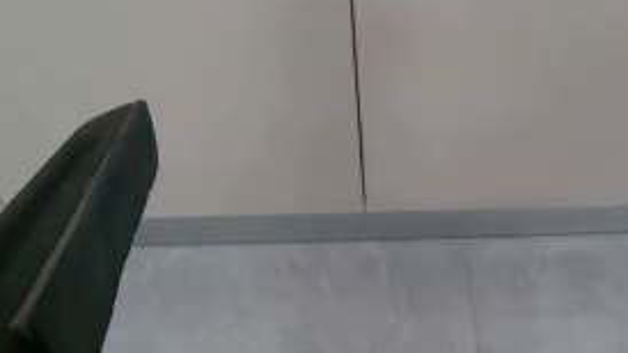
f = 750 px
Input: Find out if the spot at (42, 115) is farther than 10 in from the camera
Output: yes
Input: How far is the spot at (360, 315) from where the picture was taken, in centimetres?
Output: It's 94 cm away.
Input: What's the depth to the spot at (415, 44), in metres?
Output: Somewhere near 0.72 m.
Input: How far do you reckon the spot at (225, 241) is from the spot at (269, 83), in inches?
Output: It comes to 13 in.
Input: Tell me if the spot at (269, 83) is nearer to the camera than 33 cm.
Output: no
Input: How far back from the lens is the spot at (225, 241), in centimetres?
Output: 103 cm, roughly.
